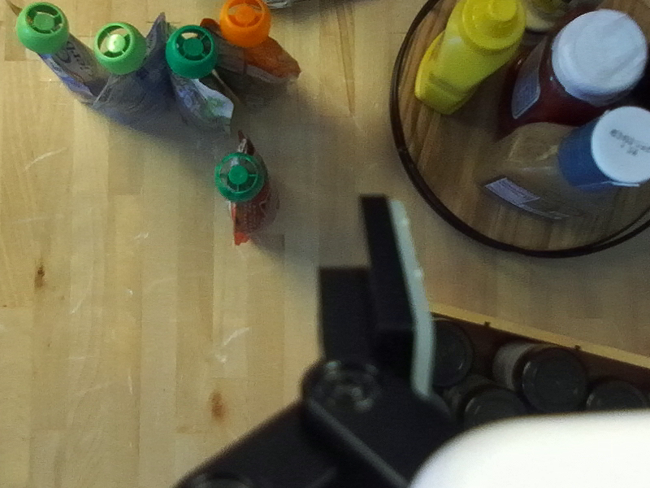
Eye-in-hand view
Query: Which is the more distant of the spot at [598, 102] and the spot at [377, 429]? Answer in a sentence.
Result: Of the spot at [598, 102] and the spot at [377, 429], the more distant from the viewpoint is the spot at [598, 102].
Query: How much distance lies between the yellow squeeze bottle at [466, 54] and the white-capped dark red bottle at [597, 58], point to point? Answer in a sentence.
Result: The yellow squeeze bottle at [466, 54] and the white-capped dark red bottle at [597, 58] are 3.2 inches apart.
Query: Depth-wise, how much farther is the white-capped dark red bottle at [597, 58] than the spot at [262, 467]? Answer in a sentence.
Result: The white-capped dark red bottle at [597, 58] is farther from the camera than the spot at [262, 467] by 16.0 inches.
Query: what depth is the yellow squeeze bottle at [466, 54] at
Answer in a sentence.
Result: The distance between the lens and the yellow squeeze bottle at [466, 54] is 21.8 inches.
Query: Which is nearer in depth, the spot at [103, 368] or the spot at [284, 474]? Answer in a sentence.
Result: Between the spot at [103, 368] and the spot at [284, 474], the lens is nearest to the spot at [284, 474].
